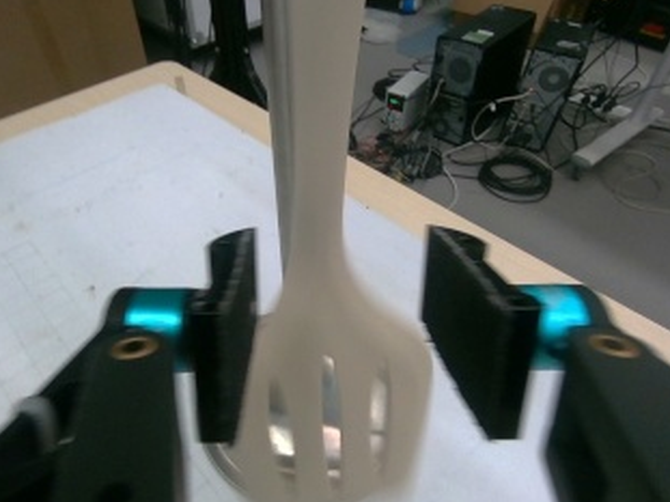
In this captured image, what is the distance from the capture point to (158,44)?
2.253 m

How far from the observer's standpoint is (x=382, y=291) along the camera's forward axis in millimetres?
388

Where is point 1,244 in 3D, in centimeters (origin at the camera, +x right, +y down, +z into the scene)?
(-31.4, -0.6, 41.2)

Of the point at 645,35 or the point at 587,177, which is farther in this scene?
the point at 645,35

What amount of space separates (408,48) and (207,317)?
2.576 m

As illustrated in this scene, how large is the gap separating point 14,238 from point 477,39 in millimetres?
1505

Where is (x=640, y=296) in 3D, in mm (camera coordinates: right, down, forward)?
(790, 118, 1286)

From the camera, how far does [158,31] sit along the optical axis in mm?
2257

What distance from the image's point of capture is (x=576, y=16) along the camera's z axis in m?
2.272

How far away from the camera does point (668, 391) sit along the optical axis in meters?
0.064

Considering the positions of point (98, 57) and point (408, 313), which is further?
point (98, 57)

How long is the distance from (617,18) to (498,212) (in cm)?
157.7

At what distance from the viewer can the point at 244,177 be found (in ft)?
1.621

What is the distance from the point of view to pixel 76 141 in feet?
1.776

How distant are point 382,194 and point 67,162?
357mm

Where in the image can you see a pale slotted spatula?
(326, 388)

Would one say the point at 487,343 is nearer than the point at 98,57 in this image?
Yes

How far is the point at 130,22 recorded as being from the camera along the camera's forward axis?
176.8cm
